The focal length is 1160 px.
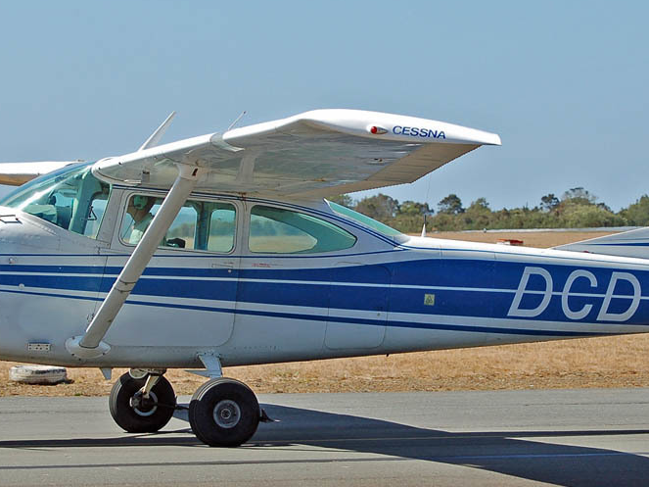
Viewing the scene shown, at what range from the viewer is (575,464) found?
374 inches

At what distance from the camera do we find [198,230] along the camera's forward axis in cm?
1072

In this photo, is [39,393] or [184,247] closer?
[184,247]

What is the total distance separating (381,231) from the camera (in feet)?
37.3

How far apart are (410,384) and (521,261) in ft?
15.7

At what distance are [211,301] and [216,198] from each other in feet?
3.11

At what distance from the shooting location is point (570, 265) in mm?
11613

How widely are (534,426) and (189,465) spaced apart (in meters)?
4.17

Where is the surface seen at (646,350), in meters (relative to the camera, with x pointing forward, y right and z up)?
(21.87, 6.15, -2.04)

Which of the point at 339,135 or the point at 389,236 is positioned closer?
the point at 339,135

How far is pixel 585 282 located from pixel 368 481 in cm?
399

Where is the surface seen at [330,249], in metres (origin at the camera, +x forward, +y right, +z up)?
(11.10, 0.06, -0.06)

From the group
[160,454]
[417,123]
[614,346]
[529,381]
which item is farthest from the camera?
[614,346]

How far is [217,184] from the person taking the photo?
10505 mm

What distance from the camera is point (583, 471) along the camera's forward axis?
30.1 feet

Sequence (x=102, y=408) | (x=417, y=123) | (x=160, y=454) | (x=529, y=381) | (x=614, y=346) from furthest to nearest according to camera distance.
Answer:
(x=614, y=346)
(x=529, y=381)
(x=102, y=408)
(x=160, y=454)
(x=417, y=123)

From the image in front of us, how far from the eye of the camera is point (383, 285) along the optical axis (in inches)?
440

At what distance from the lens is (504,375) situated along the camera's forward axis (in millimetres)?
17039

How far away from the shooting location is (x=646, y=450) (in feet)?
33.8

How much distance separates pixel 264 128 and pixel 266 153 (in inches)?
34.4

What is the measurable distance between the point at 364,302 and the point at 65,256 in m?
2.83

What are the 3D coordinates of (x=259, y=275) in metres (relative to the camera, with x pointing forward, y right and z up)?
(10.84, -0.60, -0.30)

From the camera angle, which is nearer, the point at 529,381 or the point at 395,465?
the point at 395,465
